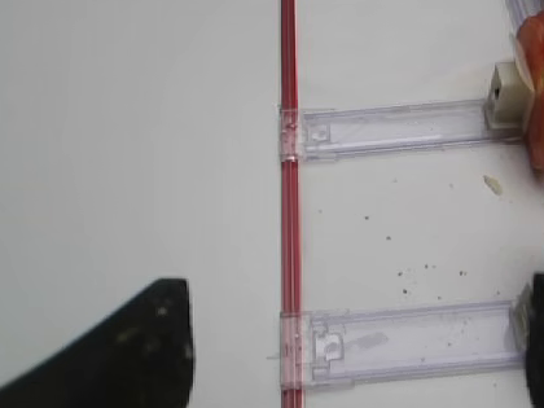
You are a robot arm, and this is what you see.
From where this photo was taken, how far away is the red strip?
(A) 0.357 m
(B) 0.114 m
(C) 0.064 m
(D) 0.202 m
(A) 0.357 m
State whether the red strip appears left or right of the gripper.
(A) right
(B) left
(B) left
